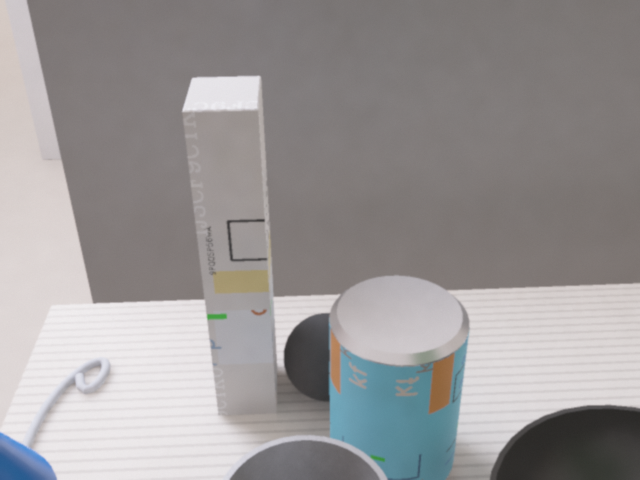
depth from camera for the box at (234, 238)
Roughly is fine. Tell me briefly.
41 centimetres.

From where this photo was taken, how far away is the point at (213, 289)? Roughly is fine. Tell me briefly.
Somewhere near 43 centimetres.

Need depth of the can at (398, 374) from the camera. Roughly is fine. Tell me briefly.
About 37 centimetres from the camera.

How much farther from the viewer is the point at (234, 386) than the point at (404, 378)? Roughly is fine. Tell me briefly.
10 centimetres more distance.

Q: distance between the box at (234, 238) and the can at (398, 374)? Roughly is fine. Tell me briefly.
approx 12 centimetres

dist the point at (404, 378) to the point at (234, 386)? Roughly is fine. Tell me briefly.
Roughly 14 centimetres.

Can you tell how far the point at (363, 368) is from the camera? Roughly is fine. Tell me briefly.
Depth: 38 centimetres.

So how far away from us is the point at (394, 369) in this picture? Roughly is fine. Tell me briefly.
Looks like 37 centimetres.

